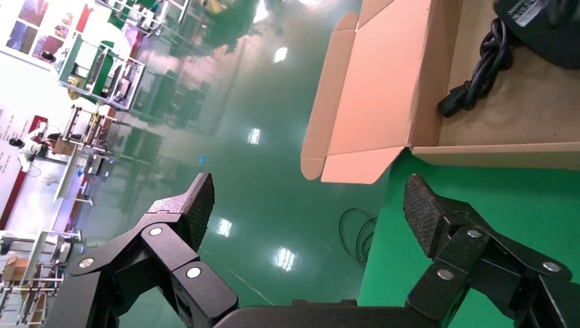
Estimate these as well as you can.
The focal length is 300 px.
Query: Where along the depth axis is the spot at pixel (1,74), counting from the camera?
(A) 29.1 feet
(B) 13.0 feet
(C) 19.4 feet
(D) 8.6 feet
Result: (B) 13.0 feet
Query: Determine whether the spot at pixel (98,145) is positioned at a distance of less than 20 feet from the camera.
(A) No
(B) Yes
Result: (B) Yes
Query: Q: distance between the spot at pixel (102,72) and the spot at pixel (434,173)?
(A) 17.0 feet
(B) 11.5 feet
Result: (A) 17.0 feet
Query: How far is the spot at pixel (434,173) from where the picture was taken?
(A) 1.7 feet
(B) 1.0 feet
Result: (B) 1.0 feet
